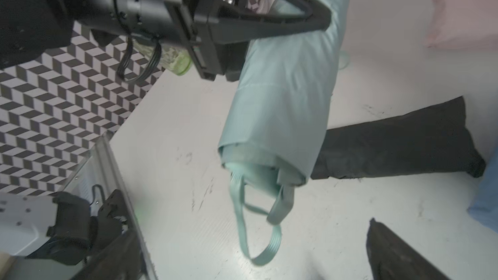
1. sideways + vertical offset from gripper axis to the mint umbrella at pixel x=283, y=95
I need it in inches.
right: 1.1, up: 1.3
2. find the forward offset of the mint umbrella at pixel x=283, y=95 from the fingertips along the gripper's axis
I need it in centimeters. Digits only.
6.2
